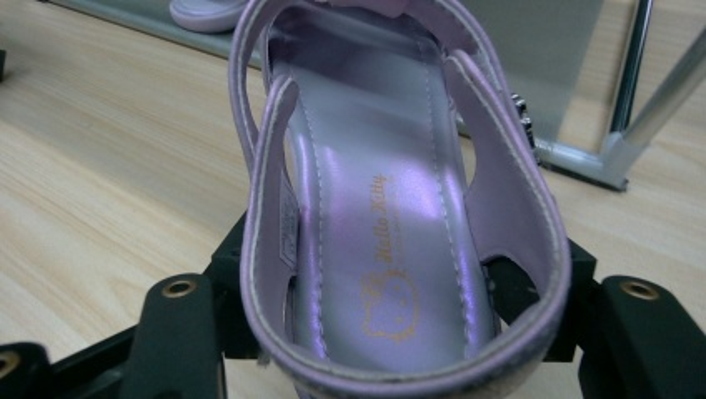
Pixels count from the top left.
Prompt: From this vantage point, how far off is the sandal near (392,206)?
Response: 9.5 centimeters.

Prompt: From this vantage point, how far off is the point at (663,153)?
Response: 18.6 centimeters.

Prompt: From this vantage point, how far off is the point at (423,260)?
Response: 8.8 centimeters.

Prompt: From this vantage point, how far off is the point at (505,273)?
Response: 7.9 centimeters.

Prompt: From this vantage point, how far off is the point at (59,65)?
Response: 26.3 centimeters.

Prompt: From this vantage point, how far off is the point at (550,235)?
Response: 6.8 centimeters.

